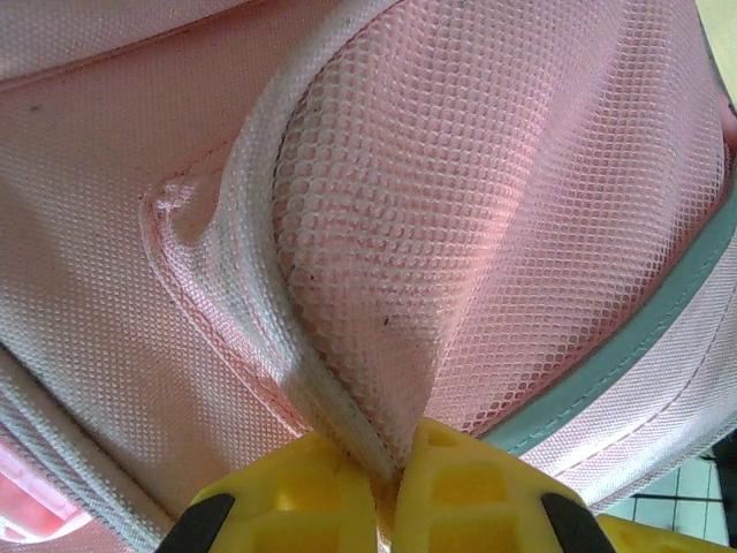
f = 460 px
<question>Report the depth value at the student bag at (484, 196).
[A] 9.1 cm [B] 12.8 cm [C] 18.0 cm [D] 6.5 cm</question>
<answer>A</answer>
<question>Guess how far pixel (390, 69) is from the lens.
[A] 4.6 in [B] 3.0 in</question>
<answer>B</answer>
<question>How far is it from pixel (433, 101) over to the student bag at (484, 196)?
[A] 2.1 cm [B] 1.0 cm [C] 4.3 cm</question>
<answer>A</answer>
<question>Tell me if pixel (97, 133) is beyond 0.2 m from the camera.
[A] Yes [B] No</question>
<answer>B</answer>
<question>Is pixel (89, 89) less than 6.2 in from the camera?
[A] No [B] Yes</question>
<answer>B</answer>
